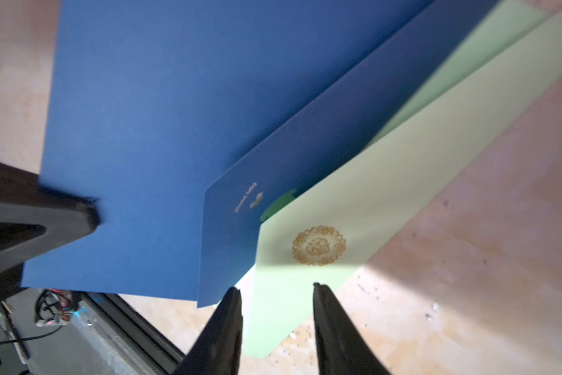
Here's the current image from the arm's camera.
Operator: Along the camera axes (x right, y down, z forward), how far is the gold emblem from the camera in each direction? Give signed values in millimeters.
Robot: 22, 36, 114
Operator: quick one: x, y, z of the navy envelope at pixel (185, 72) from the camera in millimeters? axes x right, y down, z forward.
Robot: -32, -33, 76
